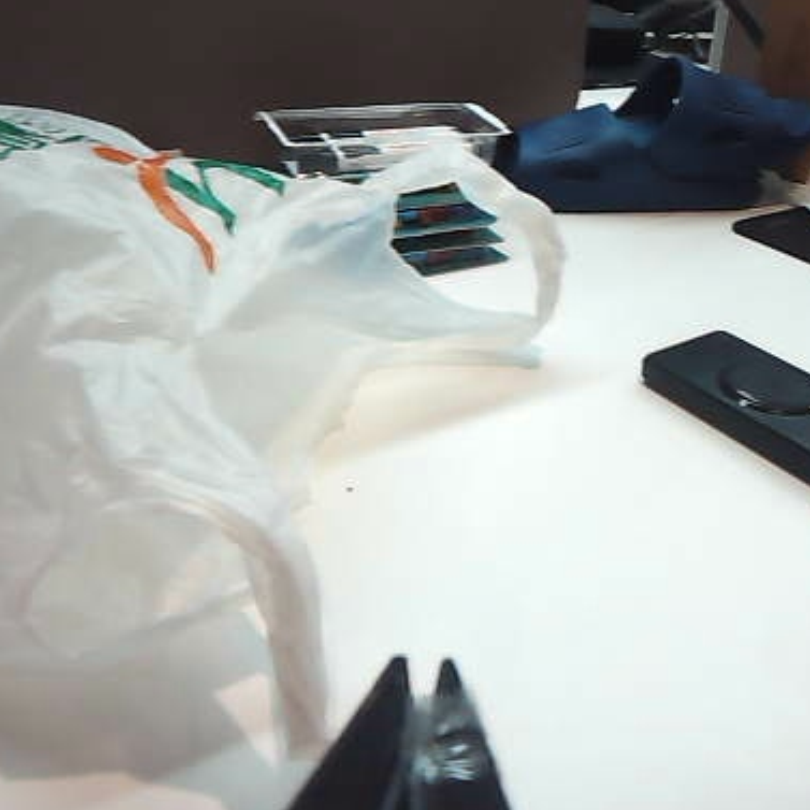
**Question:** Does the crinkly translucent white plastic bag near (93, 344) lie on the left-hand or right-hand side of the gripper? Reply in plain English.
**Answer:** To grasp the crinkly translucent white plastic bag near (93, 344), the jaws have to slide left.

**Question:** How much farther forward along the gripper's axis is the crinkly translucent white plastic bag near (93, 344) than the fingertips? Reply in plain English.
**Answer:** For the fingertips to be even with the crinkly translucent white plastic bag near (93, 344), the arm must advance 7.7 in.

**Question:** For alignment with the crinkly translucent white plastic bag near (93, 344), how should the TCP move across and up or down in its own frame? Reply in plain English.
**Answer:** Aligning the claw with the crinkly translucent white plastic bag near (93, 344) in the gripper's frame takes 4.9 in left and 3.1 in down.

